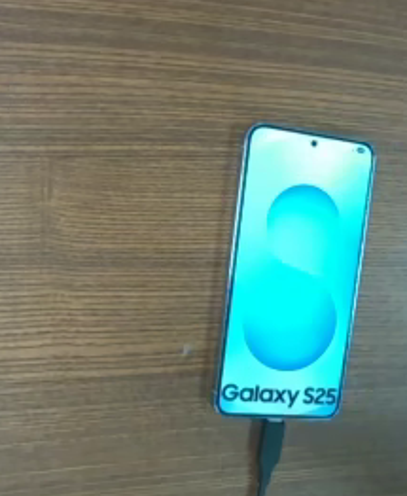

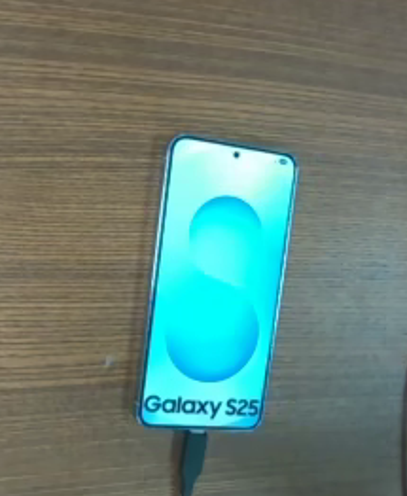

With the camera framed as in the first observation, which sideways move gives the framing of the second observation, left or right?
Right.
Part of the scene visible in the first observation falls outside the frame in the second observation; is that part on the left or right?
Left.
